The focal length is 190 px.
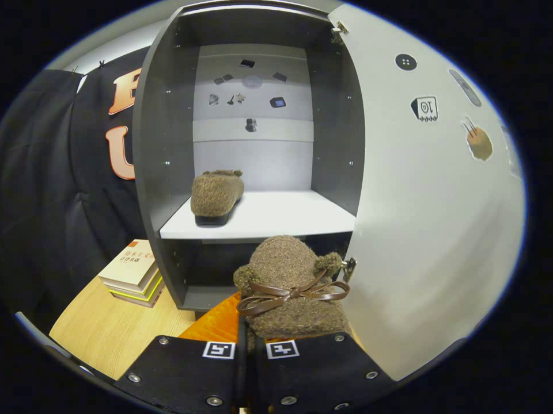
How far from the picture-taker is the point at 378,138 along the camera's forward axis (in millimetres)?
238

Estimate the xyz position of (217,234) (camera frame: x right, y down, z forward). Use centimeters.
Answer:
(-8.9, 4.8, 27.3)

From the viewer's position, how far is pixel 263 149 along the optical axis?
0.516m

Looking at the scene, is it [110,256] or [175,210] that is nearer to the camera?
[175,210]

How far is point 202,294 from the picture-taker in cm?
32.7

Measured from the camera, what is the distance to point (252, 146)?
507mm

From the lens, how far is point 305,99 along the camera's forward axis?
488 mm

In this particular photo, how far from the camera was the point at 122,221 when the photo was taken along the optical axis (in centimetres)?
70.6

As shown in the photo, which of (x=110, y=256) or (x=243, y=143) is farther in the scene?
(x=110, y=256)

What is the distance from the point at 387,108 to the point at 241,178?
0.431m

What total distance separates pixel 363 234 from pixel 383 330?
0.196m

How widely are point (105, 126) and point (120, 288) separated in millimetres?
836

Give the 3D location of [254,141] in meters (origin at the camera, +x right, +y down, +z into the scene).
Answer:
(-0.058, -0.213, 0.504)

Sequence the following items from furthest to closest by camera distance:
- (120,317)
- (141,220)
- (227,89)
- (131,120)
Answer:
(141,220) → (131,120) → (227,89) → (120,317)

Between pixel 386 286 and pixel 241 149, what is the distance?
500mm

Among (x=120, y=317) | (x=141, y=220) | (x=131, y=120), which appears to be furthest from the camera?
(x=141, y=220)

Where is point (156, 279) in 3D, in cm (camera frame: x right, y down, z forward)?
(-33.1, 23.6, 41.8)

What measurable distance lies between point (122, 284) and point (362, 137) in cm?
67.1

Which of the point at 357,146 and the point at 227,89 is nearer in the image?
the point at 357,146

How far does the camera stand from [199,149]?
1.576 feet

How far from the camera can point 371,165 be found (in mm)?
266

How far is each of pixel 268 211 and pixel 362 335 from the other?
0.343 metres

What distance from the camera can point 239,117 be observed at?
47.4 cm
